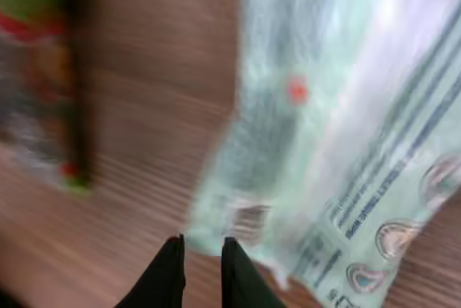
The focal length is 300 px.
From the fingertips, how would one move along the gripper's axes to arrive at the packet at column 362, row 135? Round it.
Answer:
5 cm right, 3 cm up and 2 cm forward to reach the packet at column 362, row 135.
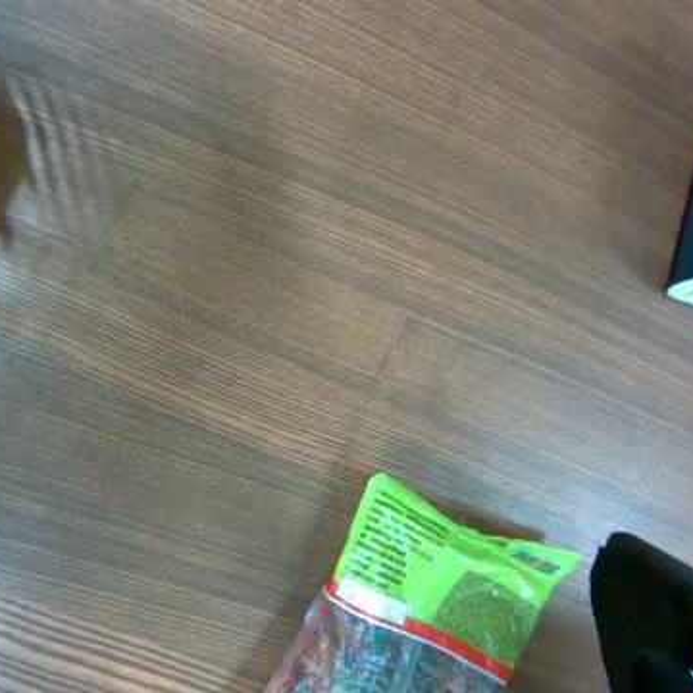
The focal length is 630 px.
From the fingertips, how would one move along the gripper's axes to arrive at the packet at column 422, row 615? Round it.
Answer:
7 cm right, 21 cm down and 17 cm forward to reach the packet at column 422, row 615.
